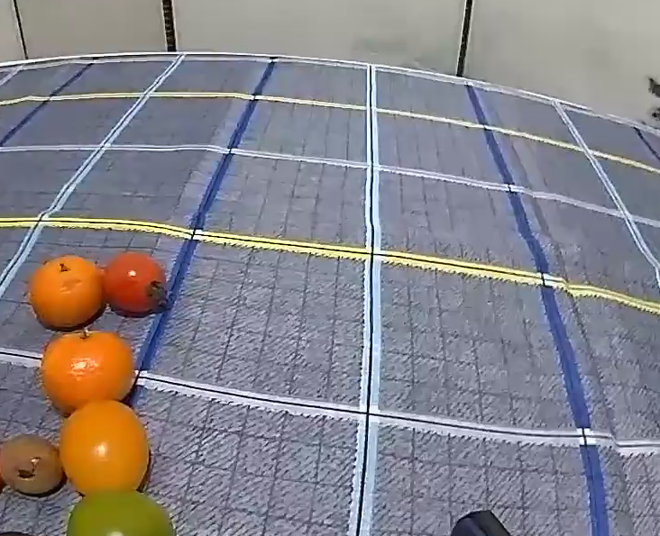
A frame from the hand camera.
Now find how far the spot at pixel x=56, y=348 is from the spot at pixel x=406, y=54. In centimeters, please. 83.3
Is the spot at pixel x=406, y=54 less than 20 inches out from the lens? No.
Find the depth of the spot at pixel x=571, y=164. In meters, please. 0.454
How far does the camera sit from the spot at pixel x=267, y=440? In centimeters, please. 21.9
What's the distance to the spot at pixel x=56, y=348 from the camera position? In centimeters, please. 20.4
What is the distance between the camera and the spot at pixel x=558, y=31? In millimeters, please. 793
